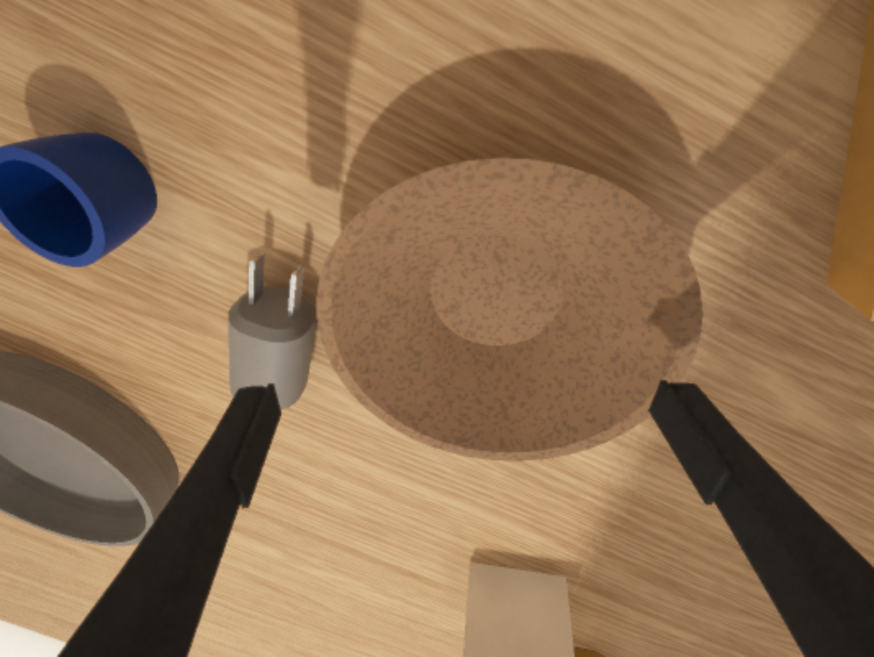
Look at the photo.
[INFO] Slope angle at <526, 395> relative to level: 45 deg
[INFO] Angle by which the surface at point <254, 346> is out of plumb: 89 deg
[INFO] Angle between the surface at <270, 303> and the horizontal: 90 deg
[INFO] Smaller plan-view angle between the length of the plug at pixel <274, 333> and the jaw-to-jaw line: 75 deg
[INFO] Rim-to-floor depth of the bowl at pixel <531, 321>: 2.4 centimetres
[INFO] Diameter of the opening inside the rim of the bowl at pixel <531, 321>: 8.7 centimetres
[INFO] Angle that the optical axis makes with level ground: 52 deg
